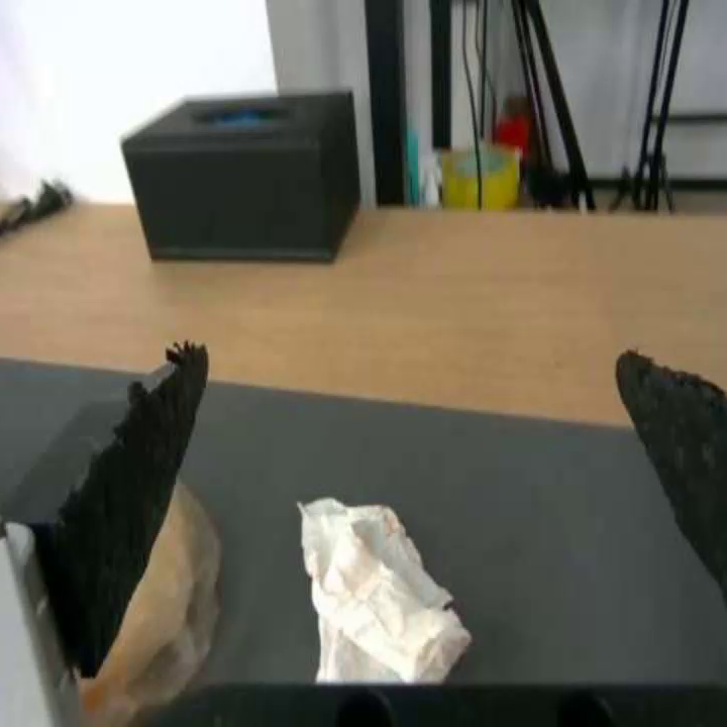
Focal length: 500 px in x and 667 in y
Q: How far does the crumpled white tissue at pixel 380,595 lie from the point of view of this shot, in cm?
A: 21.2 cm.
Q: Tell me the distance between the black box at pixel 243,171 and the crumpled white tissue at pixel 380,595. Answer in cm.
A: 32.8 cm.
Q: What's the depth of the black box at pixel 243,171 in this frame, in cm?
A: 44.1 cm.
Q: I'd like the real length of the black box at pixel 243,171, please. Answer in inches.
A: 8.7 in.
